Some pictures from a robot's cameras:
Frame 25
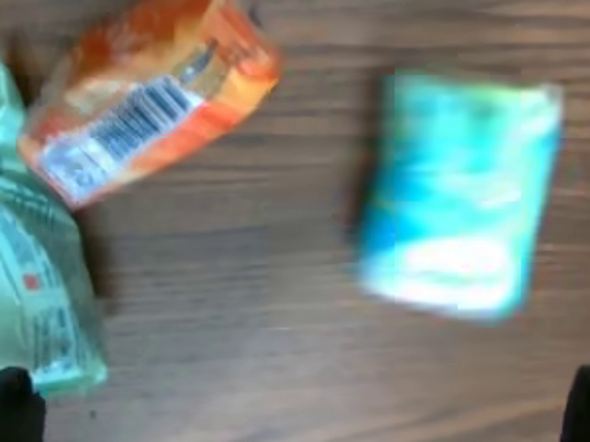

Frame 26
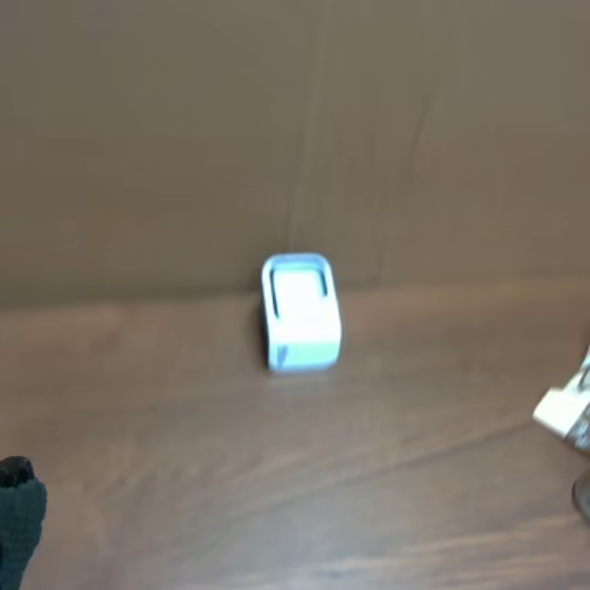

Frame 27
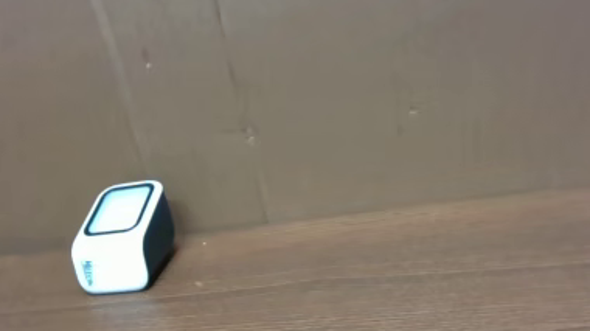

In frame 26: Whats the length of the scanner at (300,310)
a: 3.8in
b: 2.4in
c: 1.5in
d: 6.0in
d
